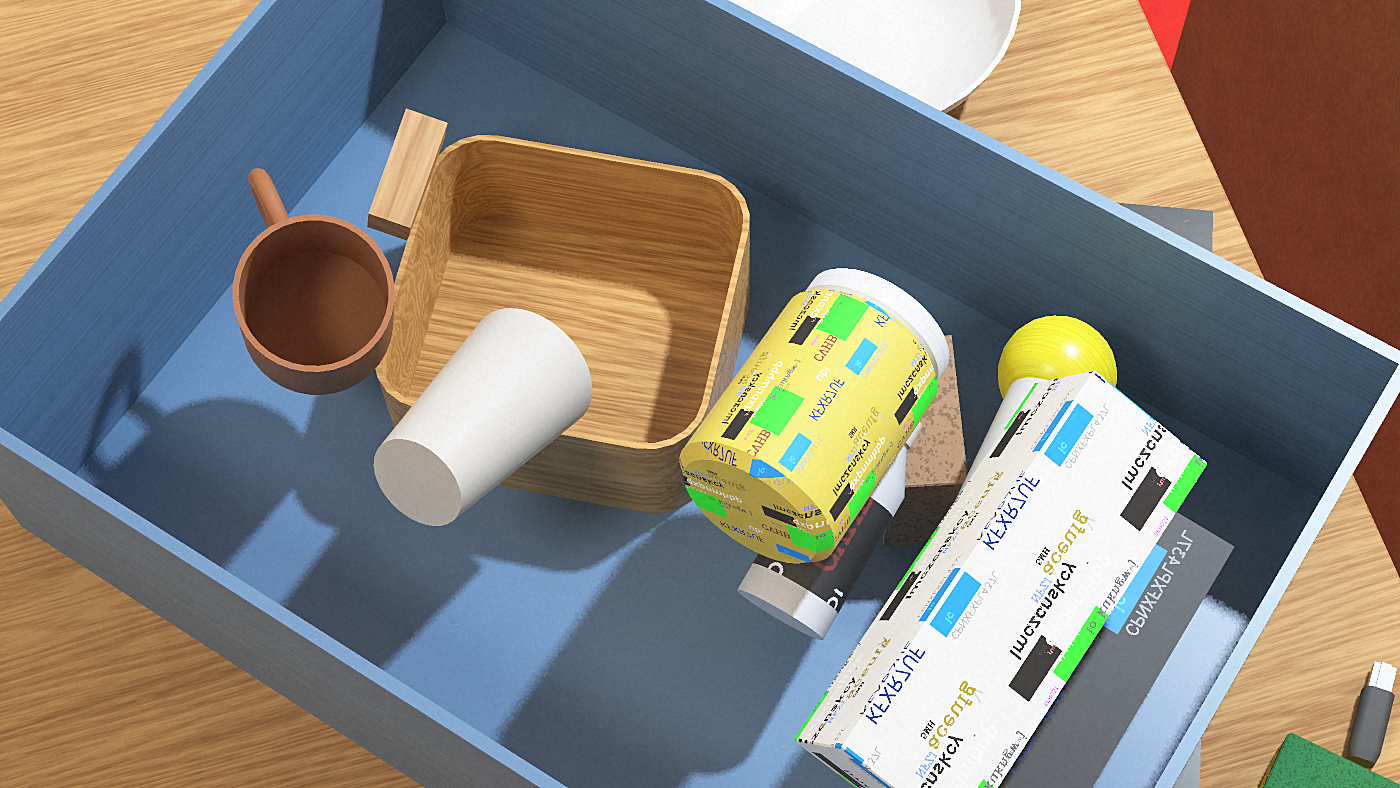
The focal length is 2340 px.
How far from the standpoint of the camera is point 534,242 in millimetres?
1350

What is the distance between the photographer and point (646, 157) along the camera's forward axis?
1377 mm

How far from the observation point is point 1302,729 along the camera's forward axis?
1.222 meters

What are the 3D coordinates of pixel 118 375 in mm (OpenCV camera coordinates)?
(-319, -10, 1284)

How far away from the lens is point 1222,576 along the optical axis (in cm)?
125.6

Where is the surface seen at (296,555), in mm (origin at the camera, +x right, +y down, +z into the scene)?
(-219, 88, 1273)

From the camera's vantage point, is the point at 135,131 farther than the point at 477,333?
Yes

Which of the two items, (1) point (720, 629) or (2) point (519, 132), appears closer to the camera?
(1) point (720, 629)

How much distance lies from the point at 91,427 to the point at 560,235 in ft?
0.932

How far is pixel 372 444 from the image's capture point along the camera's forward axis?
1.301 meters

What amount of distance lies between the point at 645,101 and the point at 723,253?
0.101 meters

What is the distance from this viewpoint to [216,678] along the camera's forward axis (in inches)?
49.10

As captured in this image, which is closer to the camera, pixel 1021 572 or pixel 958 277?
pixel 1021 572

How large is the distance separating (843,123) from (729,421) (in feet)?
0.764

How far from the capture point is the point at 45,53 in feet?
4.664

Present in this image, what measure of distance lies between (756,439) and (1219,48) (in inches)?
49.85

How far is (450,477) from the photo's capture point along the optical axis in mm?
1101
